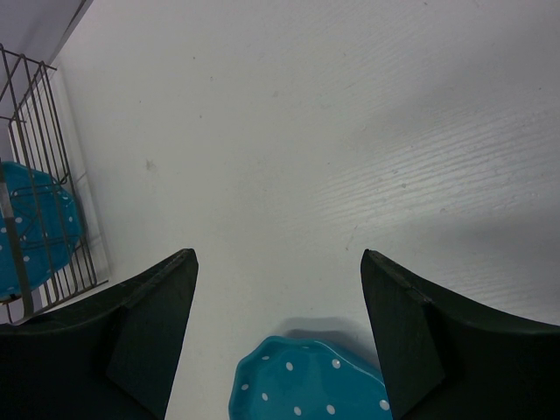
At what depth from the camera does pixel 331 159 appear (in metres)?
0.264

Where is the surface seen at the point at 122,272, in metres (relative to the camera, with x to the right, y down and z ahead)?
(-0.217, 0.090, 0.481)

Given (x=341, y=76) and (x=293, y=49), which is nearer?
(x=341, y=76)

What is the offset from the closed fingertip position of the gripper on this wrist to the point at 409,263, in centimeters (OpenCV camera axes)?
(9.0, 1.7, 8.4)

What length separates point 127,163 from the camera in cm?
44.8

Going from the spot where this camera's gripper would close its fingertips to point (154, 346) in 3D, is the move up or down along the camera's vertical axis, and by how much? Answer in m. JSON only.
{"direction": "down", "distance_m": 0.020}

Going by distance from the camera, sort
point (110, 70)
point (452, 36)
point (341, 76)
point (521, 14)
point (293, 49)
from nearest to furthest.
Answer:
1. point (521, 14)
2. point (452, 36)
3. point (341, 76)
4. point (293, 49)
5. point (110, 70)

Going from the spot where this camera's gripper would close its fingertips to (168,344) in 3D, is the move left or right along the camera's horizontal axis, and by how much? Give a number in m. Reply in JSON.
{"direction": "left", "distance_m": 0.036}

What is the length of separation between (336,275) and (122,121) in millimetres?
349

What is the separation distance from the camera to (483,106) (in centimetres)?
19.9

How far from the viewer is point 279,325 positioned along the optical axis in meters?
0.309

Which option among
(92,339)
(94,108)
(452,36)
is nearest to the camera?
(92,339)

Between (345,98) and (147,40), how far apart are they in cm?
27.4

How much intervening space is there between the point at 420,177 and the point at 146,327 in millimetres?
191

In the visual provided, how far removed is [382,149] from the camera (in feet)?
0.782

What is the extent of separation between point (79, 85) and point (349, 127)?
0.459 metres

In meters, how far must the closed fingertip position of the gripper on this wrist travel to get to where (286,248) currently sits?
0.149

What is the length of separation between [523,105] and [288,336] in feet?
0.790

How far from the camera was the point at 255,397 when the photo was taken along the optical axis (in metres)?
0.322

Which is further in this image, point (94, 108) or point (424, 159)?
point (94, 108)

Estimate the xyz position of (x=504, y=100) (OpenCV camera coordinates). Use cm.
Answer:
(12.8, -6.1, 19.2)

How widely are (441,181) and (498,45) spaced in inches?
3.22

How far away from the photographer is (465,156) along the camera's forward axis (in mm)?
207

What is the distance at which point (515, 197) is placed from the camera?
0.193 m

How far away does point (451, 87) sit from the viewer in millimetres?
208

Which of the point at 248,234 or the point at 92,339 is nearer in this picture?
the point at 92,339

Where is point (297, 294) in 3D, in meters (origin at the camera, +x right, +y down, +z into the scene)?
(0.018, 0.073, 0.294)
